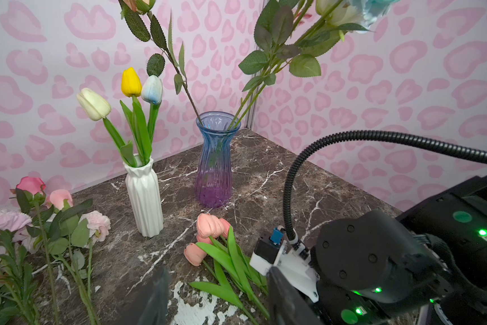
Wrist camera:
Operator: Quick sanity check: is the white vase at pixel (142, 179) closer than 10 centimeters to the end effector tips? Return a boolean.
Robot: False
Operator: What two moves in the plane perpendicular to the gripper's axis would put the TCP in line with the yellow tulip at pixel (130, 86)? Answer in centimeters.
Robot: It's 14.6 centimeters to the left and 5.9 centimeters up in the gripper's frame.
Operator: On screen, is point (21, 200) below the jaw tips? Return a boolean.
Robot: False.
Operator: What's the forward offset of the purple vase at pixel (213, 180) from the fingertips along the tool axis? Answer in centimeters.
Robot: About 34.6 centimeters, forward only.
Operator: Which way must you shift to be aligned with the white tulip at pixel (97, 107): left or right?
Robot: Left, I think.
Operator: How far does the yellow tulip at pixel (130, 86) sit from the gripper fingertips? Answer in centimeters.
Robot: Close to 32.3 centimeters.
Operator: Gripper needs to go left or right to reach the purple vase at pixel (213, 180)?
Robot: Hmm, left.
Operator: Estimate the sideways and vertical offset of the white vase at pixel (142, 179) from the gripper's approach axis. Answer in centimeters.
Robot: Aligning the claw with the white vase at pixel (142, 179) in the gripper's own frame takes 14.1 centimeters to the left and 8.8 centimeters down.
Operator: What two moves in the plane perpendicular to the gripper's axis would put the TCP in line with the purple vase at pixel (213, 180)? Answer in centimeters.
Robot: In the tool frame, pointing the fingers straight at the purple vase at pixel (213, 180) calls for a shift of 1.1 centimeters to the left and 15.0 centimeters down.
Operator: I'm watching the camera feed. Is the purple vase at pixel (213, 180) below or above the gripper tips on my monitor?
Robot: In the camera image, the purple vase at pixel (213, 180) is above the gripper tips.
